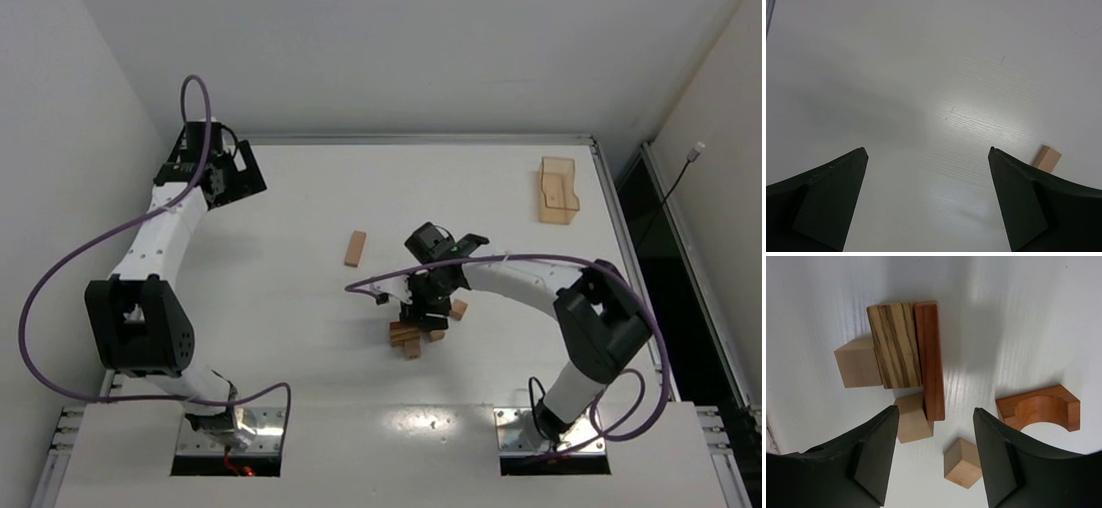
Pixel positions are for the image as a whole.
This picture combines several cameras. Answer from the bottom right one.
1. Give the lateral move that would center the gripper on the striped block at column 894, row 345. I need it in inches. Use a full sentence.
For the fingers to line up with the striped block at column 894, row 345, the hand should shift 1.0 inches left.
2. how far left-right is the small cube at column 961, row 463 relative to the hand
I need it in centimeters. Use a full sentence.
The off-center distance of the small cube at column 961, row 463 from the gripper centerline is 2.4 centimeters right.
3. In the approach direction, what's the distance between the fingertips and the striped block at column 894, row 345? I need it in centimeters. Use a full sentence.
Ignoring sideways offset, the striped block at column 894, row 345 is ahead of the fingertips along the gripper's pointing direction by 3.0 centimeters.
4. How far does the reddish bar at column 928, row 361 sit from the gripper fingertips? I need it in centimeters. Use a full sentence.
The reddish bar at column 928, row 361 lies roughly 3.8 centimeters from the fingertips.
